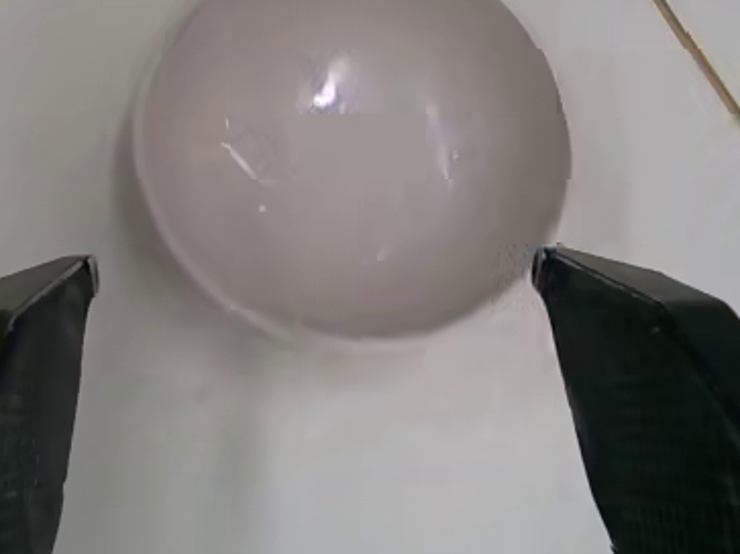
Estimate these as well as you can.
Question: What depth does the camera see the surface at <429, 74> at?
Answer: 267 mm

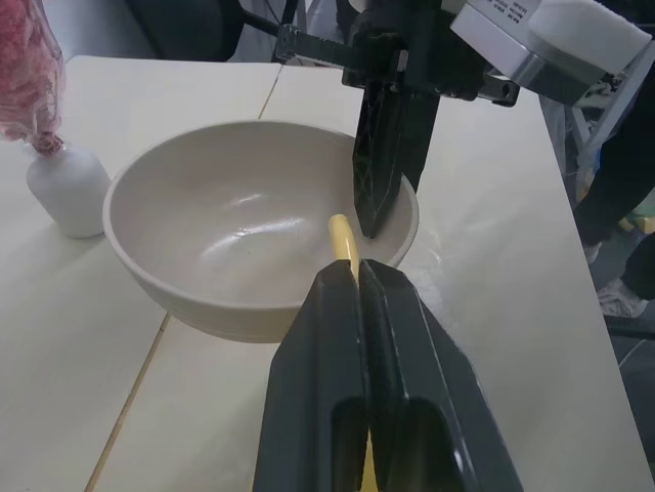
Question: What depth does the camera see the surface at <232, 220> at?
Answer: 226 mm

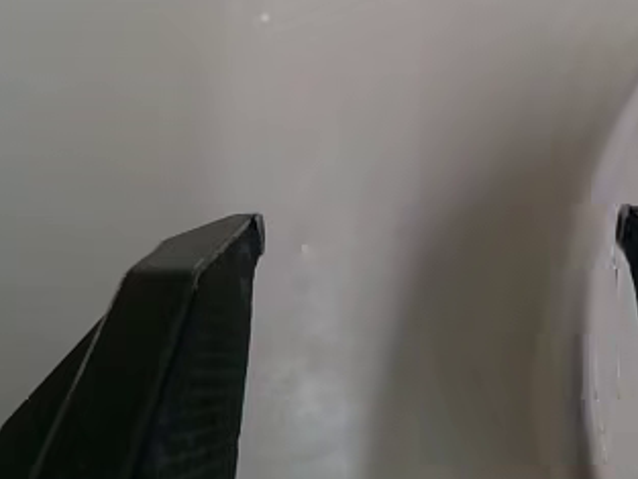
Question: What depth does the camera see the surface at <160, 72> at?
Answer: 145 mm

